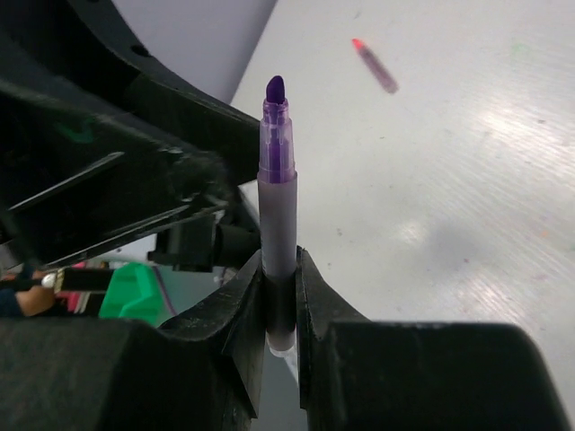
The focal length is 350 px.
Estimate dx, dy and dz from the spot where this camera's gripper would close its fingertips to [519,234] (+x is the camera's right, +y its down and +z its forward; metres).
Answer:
(0.184, -0.002, 0.130)

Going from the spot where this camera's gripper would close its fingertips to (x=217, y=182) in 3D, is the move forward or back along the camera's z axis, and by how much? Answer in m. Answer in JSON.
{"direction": "back", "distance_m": 0.059}

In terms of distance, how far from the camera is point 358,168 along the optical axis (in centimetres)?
41.6

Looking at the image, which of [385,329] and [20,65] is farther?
[20,65]

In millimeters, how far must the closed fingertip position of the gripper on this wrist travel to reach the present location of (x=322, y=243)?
296

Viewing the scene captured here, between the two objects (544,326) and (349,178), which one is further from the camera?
(349,178)

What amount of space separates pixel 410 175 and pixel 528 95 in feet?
0.394

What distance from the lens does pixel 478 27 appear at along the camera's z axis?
1.081ft

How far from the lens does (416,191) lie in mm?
354

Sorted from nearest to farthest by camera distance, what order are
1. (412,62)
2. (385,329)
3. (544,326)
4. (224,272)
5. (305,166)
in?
(385,329) < (544,326) < (412,62) < (305,166) < (224,272)

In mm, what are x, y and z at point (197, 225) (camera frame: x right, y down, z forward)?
(-124, 15, 448)

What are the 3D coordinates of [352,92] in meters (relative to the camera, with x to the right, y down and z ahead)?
(0.072, -0.151, 0.441)

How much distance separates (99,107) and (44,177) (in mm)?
42

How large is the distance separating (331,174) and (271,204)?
0.357 metres

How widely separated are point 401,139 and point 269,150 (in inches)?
12.47

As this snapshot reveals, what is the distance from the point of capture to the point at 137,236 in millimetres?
111

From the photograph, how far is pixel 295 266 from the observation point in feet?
0.381

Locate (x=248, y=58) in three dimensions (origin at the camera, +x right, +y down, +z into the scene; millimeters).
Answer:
(-89, -299, 677)

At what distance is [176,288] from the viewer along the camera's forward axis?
73.7 centimetres

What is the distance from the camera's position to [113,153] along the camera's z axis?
10.2cm

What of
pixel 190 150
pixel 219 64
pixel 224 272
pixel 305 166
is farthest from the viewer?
pixel 219 64

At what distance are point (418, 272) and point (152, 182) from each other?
29.5cm

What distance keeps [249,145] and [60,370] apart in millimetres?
89

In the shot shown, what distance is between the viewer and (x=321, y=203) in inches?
17.93

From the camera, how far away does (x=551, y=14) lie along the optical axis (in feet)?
0.934

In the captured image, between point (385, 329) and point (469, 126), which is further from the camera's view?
point (469, 126)

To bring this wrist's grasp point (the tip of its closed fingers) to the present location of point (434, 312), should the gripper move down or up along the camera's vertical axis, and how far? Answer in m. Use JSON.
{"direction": "down", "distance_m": 0.072}
